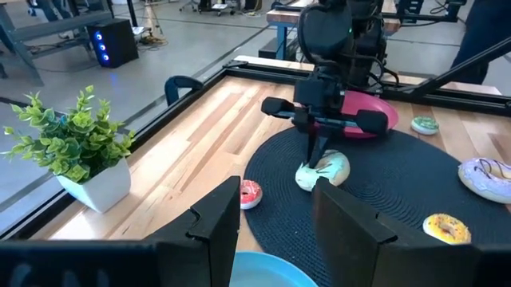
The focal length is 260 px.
From the viewpoint of someone facing the lens, which side is the yellow donut at pixel (444, 227) on when compared to the cream donut at pixel (330, 168), right or left?
Answer:
left
To push the yellow donut at pixel (444, 227) off the nearer of the photo's left and right edges, which side of it do I poke, left or right?
Answer:
left
To bring the cream donut at pixel (330, 168) within the gripper's grasp, should the gripper travel toward the camera image's left side?
Answer:
no
